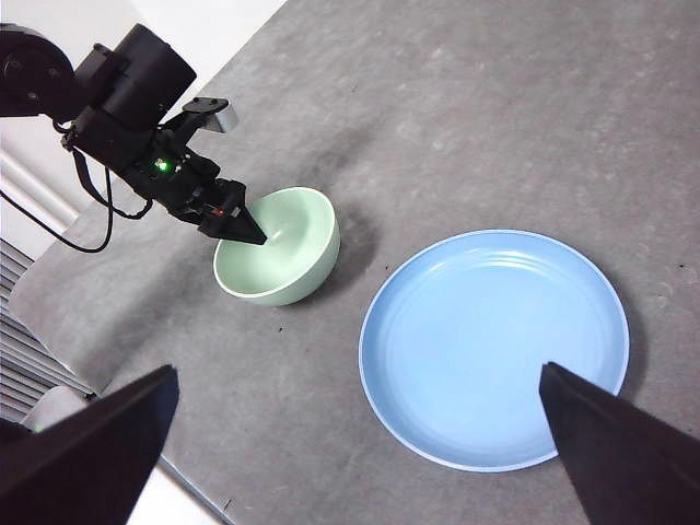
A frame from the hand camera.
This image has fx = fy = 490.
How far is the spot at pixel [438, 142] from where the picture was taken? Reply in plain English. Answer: The distance from the camera to the spot at pixel [438, 142] is 22 in.
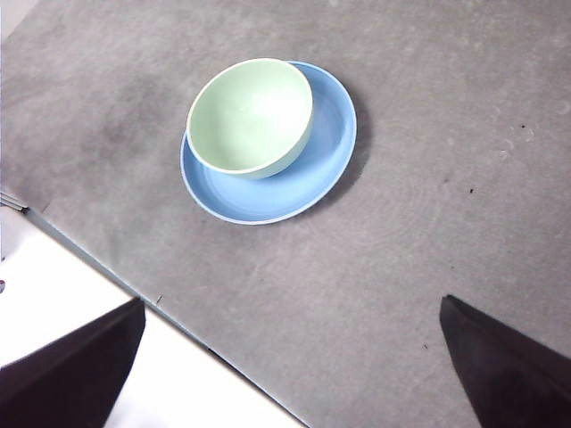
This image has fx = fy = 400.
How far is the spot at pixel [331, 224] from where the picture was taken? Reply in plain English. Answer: The distance from the camera to the spot at pixel [331, 224] is 16 in.
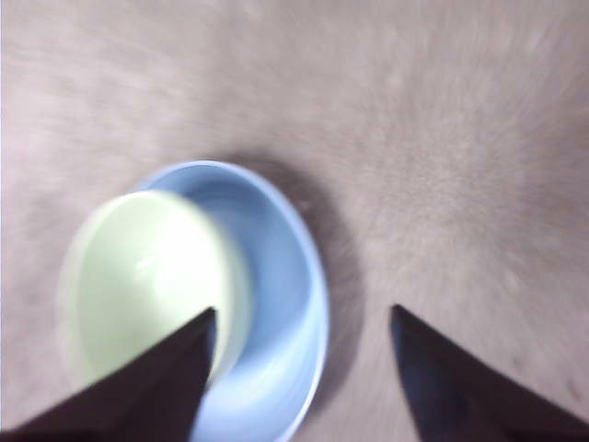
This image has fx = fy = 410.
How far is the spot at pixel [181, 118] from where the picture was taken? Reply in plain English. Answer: The distance from the camera to the spot at pixel [181, 118] is 13 in.
